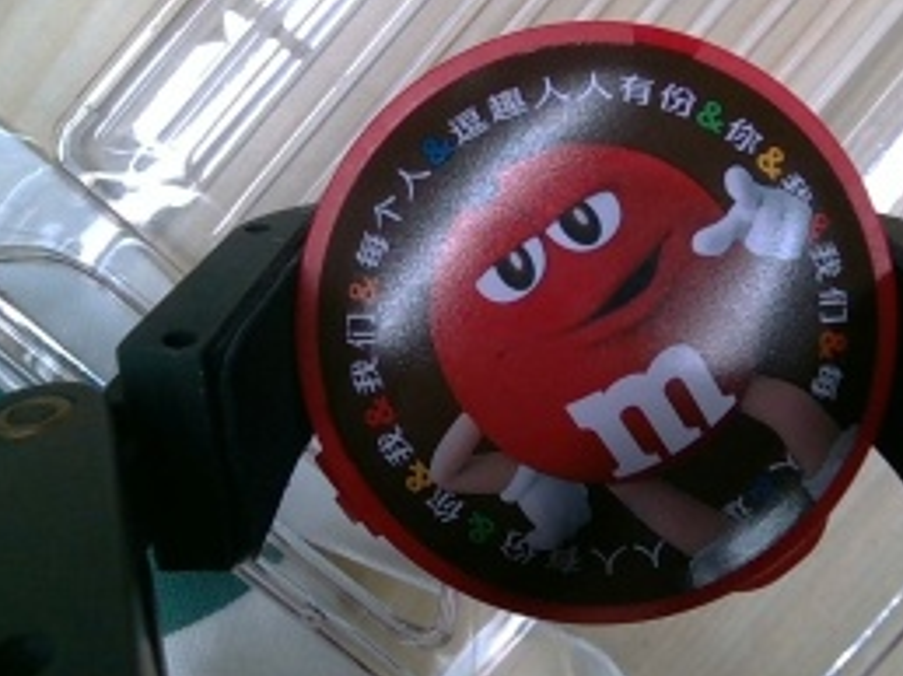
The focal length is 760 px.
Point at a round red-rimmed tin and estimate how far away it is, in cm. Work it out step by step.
Position in the image: (596, 267)
Edges: (596, 22), (596, 621)
Span in the image = 621 - 22 = 599 px
Actual span ~ 6.5 cm
Distance from the camera = focal length * actual span / span in the image = 760 * 6.5 / 599 = 8.2 cm
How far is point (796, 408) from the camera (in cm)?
8.2
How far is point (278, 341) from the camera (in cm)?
8.2
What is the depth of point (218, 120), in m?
0.165
